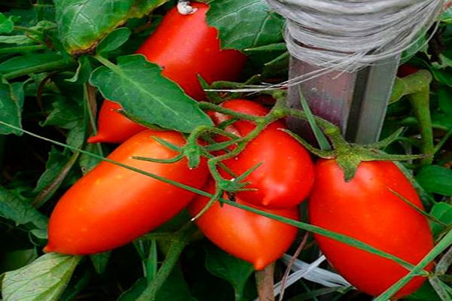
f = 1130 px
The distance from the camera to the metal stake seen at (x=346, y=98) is 44.5 cm.
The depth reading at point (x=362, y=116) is 46.0 cm.
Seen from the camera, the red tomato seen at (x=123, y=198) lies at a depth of 44.6 cm.
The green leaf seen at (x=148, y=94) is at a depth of 45.2 cm.
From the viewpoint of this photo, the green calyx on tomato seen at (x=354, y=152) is 44.3 cm away.
